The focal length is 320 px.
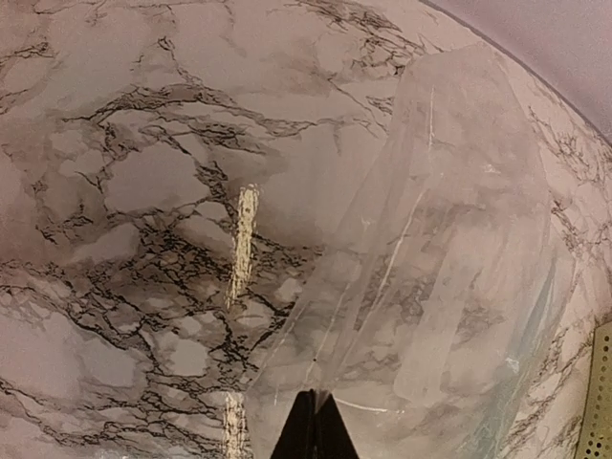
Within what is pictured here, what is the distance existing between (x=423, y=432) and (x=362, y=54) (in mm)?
292

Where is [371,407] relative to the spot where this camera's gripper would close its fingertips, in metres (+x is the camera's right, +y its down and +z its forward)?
(0.037, 0.057, 0.093)

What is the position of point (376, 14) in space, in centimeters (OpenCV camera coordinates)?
(5.8, -19.9, 24.0)

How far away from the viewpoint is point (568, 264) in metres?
0.306

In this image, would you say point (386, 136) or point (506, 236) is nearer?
point (386, 136)

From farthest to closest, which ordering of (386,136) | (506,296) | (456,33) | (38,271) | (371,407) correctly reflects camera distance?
(456,33)
(506,296)
(386,136)
(371,407)
(38,271)

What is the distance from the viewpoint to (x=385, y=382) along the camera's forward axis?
192 millimetres

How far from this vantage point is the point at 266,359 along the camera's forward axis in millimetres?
171

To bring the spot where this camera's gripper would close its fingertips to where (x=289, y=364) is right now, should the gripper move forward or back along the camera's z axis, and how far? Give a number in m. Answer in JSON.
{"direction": "forward", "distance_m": 0.082}

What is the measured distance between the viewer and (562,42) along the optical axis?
0.300m

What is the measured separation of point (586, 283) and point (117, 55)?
558 millimetres

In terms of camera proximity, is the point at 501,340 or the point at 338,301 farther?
the point at 501,340

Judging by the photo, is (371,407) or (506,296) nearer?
(371,407)

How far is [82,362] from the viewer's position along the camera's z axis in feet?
0.440

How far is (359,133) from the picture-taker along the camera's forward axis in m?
0.213

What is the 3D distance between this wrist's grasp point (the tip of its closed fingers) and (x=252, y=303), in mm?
88

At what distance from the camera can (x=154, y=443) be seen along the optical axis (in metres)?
0.141

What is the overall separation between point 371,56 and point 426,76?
0.185 ft

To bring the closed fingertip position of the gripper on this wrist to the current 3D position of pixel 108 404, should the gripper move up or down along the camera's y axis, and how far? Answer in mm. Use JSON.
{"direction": "down", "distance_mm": 38}

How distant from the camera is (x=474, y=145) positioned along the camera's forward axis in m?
0.253

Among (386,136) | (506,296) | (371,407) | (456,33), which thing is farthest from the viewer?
(456,33)

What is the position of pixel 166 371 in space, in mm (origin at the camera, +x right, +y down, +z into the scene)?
(-77, 72, 151)

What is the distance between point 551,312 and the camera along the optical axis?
0.277m

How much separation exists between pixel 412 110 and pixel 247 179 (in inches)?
5.68

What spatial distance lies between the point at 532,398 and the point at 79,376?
1.287 feet

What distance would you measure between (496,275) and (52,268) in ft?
1.030

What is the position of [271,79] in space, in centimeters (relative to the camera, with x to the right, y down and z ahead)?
(-2.7, -10.3, 19.4)
